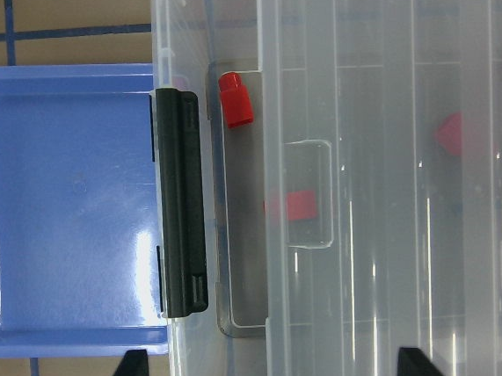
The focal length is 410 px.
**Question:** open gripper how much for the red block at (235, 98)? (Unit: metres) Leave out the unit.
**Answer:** 0.031

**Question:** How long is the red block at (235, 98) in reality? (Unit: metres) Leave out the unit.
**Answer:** 0.059

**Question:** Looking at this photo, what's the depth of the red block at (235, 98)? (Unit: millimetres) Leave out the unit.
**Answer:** 451

